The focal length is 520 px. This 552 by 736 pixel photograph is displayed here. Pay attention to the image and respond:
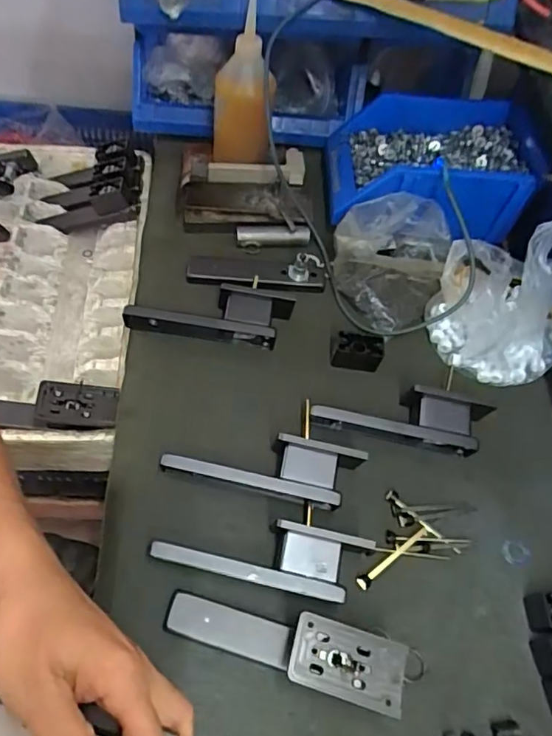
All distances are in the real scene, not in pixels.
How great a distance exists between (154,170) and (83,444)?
0.44m

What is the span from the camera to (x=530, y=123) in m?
0.72

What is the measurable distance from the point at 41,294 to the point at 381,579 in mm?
544

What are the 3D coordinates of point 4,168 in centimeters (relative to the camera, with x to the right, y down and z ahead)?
(-41.1, -30.1, 75.3)

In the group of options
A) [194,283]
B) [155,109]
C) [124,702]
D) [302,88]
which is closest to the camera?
[124,702]

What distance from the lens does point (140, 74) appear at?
67.8 centimetres

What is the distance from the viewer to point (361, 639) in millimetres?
403

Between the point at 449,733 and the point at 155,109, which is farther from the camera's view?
the point at 155,109

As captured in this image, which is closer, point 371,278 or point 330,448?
point 330,448

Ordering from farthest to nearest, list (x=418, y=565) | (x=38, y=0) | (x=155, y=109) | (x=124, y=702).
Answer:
(x=38, y=0)
(x=155, y=109)
(x=418, y=565)
(x=124, y=702)

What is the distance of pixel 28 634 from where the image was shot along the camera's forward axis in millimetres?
270

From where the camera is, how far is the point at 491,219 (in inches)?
26.63

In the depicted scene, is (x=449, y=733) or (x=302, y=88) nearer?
(x=449, y=733)

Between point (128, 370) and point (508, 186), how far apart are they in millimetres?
491

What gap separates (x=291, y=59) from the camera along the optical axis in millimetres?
725

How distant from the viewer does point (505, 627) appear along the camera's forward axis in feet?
1.57

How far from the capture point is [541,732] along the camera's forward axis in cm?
43.4

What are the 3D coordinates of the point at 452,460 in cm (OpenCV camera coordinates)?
(17.9, 9.5, 55.3)

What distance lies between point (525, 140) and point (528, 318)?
31.4 centimetres

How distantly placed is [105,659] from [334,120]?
2.327 ft

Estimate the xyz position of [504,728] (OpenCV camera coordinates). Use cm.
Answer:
(17.9, 28.6, 42.9)

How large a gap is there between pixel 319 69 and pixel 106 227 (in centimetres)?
37.6

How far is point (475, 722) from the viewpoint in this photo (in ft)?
1.41
